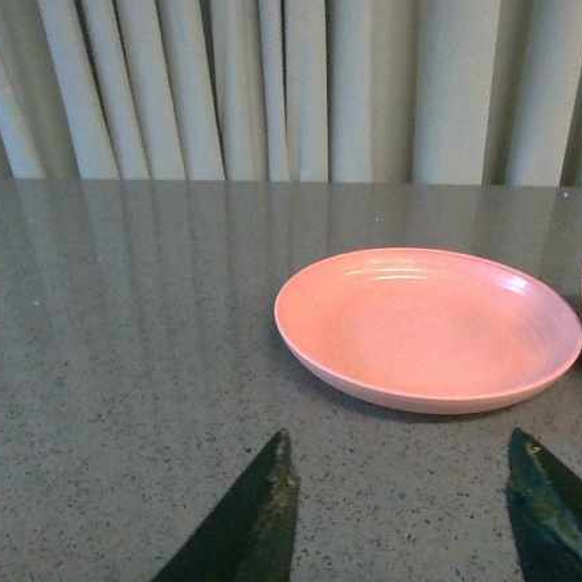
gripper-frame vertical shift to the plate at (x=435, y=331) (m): down by 0.117
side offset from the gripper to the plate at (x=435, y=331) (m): right by 0.056
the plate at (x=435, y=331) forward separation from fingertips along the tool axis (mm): 236
